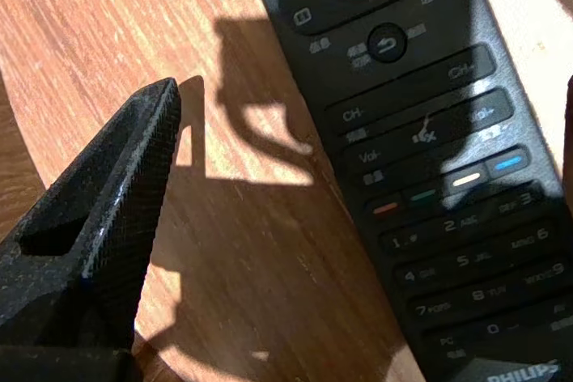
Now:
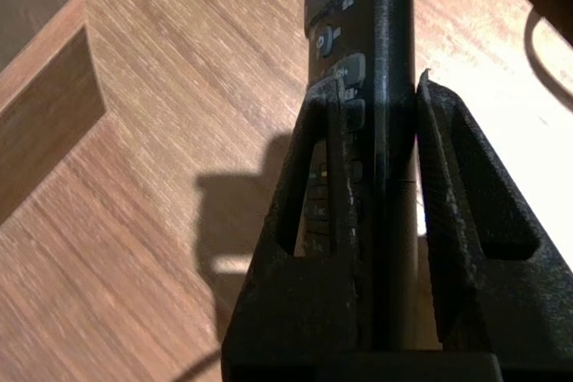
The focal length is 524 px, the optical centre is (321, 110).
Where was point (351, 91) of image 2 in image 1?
moved
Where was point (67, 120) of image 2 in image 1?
out of view
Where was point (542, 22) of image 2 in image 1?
out of view
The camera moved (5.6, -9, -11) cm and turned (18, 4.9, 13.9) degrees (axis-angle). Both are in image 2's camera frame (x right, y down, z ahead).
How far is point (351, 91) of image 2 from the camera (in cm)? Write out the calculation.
Match in image 1: it moved, so can't triangulate
Estimated depth: about 12.9 cm
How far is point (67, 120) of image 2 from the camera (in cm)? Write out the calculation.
Match in image 1: out of view, so can't triangulate
Estimated depth: about 26.3 cm
